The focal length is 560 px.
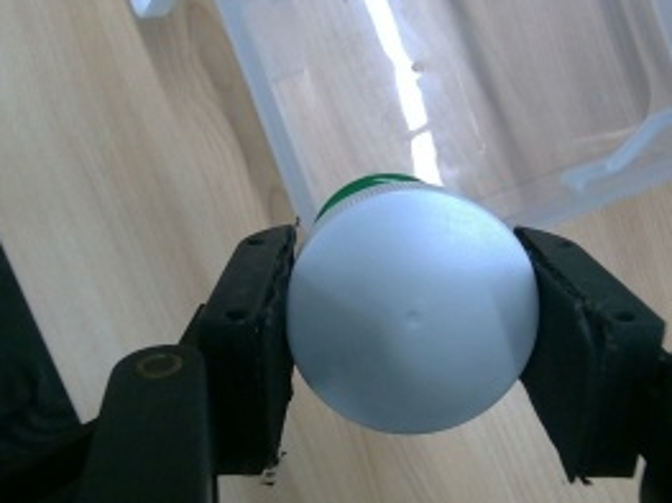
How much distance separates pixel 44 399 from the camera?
0.39 metres

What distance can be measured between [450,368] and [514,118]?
21.7 centimetres

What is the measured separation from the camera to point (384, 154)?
0.894 feet

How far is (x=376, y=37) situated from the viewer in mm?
268

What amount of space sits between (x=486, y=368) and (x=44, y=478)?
0.198 feet

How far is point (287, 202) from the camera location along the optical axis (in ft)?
0.90

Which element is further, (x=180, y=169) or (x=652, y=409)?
(x=180, y=169)

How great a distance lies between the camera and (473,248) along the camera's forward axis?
8.4cm

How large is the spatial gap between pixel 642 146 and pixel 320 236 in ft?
0.83

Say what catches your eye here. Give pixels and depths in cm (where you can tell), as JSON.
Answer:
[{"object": "clear box", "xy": [376, 6]}, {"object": "round white-bottomed container", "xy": [415, 305], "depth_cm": 8.3}]

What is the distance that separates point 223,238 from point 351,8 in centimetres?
12.9

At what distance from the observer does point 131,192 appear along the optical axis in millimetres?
274

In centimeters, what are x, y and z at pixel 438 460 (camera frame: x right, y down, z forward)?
(5.3, 10.7, 28.5)

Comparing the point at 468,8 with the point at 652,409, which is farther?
the point at 468,8

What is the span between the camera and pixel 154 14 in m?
0.21

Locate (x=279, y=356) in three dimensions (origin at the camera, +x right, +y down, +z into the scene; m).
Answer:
(-0.008, 0.015, 0.083)

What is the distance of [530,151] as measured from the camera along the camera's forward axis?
0.896 ft
